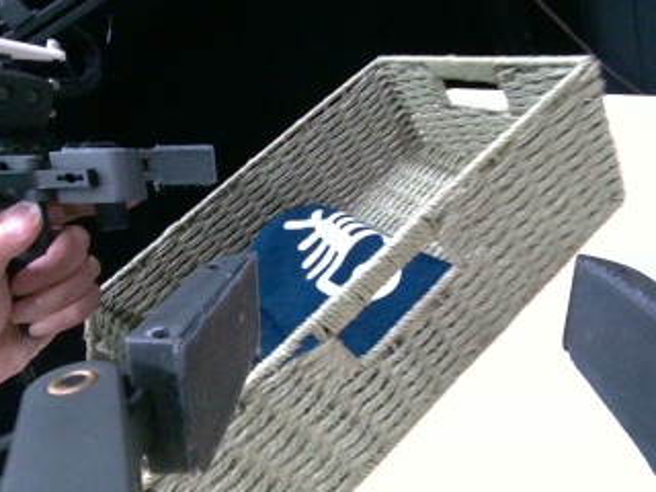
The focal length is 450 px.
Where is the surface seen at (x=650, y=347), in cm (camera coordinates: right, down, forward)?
(5.2, 1.6, 6.7)

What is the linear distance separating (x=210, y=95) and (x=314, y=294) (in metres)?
0.875

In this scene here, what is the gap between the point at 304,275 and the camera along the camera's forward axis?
393 mm

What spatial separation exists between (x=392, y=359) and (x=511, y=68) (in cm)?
23.4

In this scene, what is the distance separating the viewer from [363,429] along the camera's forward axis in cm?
27.1

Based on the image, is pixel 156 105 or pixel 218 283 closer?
pixel 218 283

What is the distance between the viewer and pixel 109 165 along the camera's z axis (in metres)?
0.213

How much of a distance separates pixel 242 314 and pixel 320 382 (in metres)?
0.170

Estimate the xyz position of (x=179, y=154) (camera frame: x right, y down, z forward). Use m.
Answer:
(-0.091, -0.057, 0.286)

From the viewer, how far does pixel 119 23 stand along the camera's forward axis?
98.5 centimetres

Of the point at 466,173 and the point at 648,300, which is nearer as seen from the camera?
the point at 648,300

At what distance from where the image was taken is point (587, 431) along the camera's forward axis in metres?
0.231

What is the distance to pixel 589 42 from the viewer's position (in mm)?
1227

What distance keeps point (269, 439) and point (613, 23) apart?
140.7 centimetres

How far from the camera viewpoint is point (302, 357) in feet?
0.776

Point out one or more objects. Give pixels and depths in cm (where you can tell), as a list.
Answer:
- basket (509, 193): 26.6 cm
- cloth (345, 267)

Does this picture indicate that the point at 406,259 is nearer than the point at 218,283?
No

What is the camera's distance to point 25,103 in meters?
0.282
